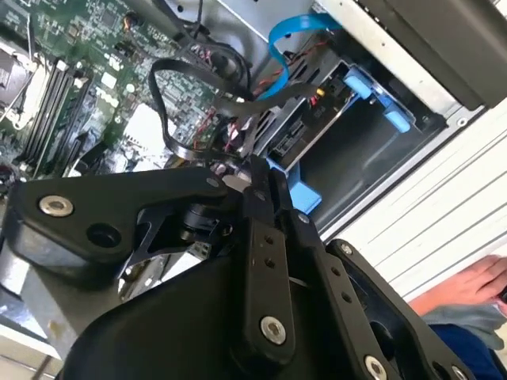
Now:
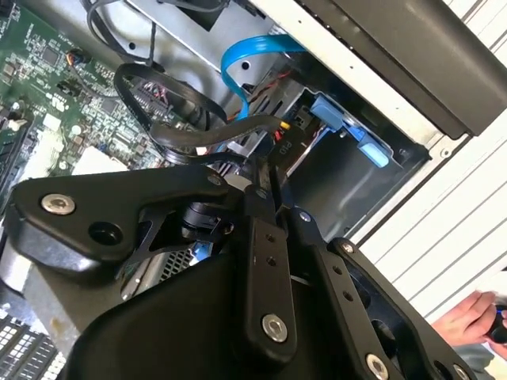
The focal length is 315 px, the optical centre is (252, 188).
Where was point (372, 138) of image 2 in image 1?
[397, 107]
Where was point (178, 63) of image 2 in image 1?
[222, 26]
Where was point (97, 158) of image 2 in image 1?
[147, 114]
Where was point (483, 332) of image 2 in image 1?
[495, 293]
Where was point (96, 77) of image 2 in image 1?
[148, 39]
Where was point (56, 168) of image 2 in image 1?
[112, 122]
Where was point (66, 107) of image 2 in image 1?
[121, 66]
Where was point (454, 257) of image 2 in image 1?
[472, 221]
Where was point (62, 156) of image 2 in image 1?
[117, 111]
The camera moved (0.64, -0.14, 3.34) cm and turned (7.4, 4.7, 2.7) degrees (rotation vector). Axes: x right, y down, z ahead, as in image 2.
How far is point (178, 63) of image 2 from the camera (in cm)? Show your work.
Match in image 1: (222, 26)
Lens distortion: small
Without the rotation = (222, 26) rotated by (-7.4, -4.7, -2.7) degrees = (192, 75)
Disparity in x = 192 − 178 = 14 px
Pixels from centre = 192 − 252 = -60 px
Depth = (focal length × move right − pixels from centre × move ahead) ÷ disparity = (315 × 0.64 − (-60) × 3.34) ÷ 14 = (201.6 − (-200.4)) ÷ 14 = 402 ÷ 14 = 28.7 cm
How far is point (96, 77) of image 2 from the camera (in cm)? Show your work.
Match in image 1: (148, 39)
Lens distortion: small
Without the rotation = (148, 39) rotated by (-7.4, -4.7, -2.7) degrees = (119, 88)
Disparity in x = 119 − 96 = 23 px
Pixels from centre = 119 − 252 = -133 px
Depth = (focal length × move right − pixels from centre × move ahead) ÷ disparity = (315 × 0.64 − (-133) × 3.34) ÷ 23 = (201.6 − (-444.22)) ÷ 23 = 645.82 ÷ 23 = 28.1 cm
